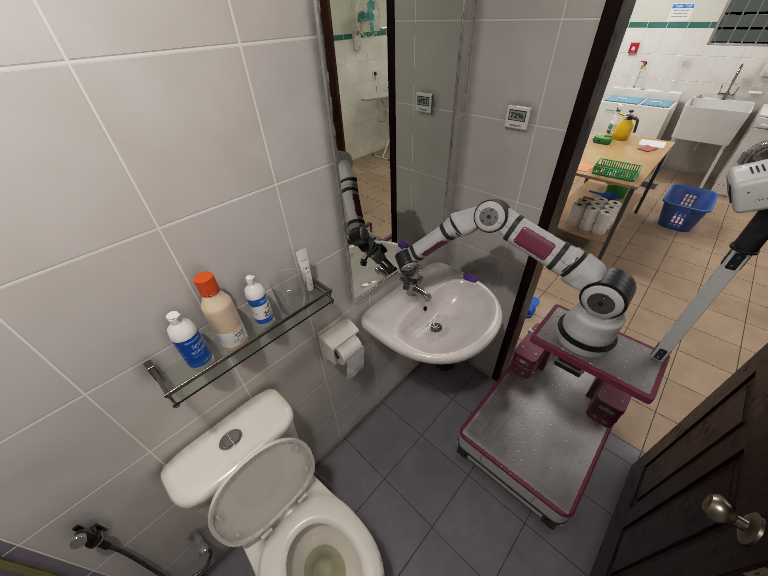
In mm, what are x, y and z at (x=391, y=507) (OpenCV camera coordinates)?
(36, 1047, 1576)

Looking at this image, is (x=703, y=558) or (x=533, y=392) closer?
(x=703, y=558)

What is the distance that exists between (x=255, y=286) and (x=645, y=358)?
116.4 centimetres

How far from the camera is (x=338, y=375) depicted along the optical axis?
4.989ft

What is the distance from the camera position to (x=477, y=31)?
118.0 cm

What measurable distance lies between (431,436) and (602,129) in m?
4.629

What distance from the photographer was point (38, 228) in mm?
580

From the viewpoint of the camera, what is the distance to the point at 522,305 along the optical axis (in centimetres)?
164.0

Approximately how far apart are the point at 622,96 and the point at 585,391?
442.4 centimetres

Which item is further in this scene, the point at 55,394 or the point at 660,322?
the point at 660,322

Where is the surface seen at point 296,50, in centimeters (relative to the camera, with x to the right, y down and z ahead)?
(-20.4, -55.3, 76.9)

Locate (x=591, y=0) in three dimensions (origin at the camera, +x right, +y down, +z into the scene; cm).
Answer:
(59.1, -81.9, 94.1)

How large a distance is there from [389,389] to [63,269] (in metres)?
1.670

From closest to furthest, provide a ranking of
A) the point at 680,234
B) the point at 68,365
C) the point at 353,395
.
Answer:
the point at 68,365, the point at 353,395, the point at 680,234

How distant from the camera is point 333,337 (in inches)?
49.96

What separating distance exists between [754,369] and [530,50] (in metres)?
1.237

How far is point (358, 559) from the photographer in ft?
3.931

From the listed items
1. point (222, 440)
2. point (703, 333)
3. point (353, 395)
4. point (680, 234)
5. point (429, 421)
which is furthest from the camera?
point (680, 234)

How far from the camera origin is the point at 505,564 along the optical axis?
1402mm

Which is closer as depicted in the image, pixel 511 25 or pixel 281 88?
pixel 281 88

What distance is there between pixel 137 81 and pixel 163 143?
106mm

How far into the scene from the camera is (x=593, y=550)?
1427 millimetres

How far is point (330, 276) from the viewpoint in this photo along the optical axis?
1190 millimetres
